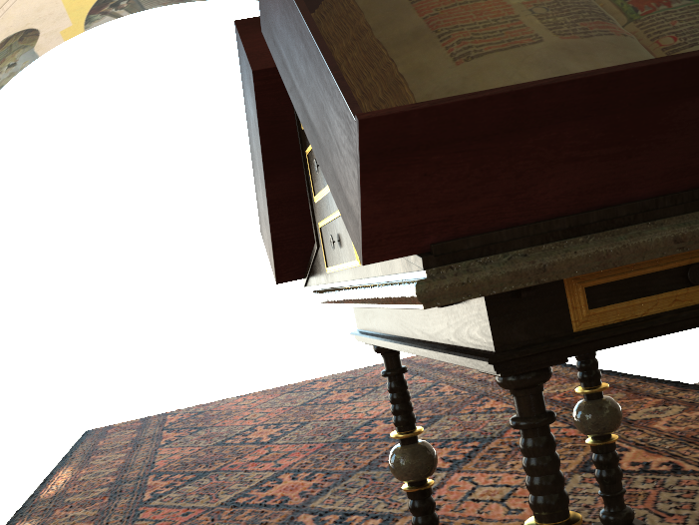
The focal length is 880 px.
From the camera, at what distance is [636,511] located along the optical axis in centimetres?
356

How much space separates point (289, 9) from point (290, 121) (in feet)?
2.92

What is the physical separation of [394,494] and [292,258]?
215 centimetres

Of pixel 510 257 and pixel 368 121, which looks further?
pixel 510 257

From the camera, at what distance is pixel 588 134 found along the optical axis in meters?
1.36

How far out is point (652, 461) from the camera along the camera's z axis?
4223mm

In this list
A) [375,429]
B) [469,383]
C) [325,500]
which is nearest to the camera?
[325,500]

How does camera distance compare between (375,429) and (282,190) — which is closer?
(282,190)

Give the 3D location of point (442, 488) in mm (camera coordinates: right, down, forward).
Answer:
(479, 1164, 4507)

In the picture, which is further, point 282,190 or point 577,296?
point 282,190

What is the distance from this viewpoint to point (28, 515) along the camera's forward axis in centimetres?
592

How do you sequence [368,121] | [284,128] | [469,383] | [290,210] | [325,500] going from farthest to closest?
[469,383]
[325,500]
[290,210]
[284,128]
[368,121]

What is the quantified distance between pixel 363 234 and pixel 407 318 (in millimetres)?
801

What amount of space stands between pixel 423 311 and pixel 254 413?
22.6ft

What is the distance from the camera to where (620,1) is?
148 cm

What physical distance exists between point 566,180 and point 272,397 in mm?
8428

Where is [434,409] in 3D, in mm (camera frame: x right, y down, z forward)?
(662, 1148, 6861)

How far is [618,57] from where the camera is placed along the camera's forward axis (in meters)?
1.35

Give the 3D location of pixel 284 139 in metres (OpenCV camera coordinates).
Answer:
(-0.18, -0.34, 2.51)

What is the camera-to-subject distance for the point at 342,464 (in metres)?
5.53

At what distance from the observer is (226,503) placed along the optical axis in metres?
5.12

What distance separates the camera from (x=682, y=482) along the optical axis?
383 centimetres

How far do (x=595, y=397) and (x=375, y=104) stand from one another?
1878mm
